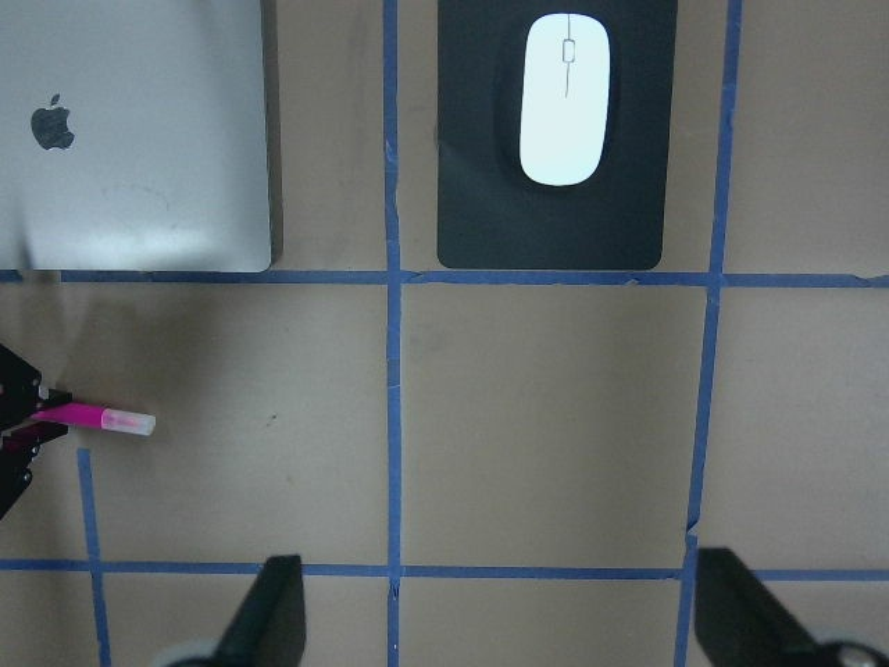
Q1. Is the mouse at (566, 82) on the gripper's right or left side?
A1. right

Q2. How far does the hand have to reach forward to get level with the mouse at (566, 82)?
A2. 30.0cm

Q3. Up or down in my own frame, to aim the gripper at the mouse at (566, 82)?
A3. up

